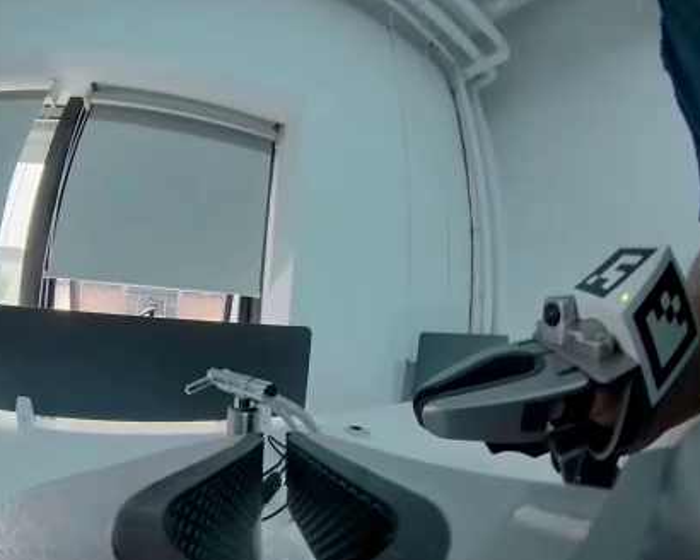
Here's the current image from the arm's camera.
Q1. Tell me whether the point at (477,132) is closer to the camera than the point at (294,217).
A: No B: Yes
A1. A: No

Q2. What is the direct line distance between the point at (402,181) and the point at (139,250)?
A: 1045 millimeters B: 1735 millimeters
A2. A: 1045 millimeters

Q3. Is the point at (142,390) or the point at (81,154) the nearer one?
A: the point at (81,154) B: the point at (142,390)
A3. B: the point at (142,390)

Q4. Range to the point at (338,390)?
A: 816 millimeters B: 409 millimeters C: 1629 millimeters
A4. A: 816 millimeters

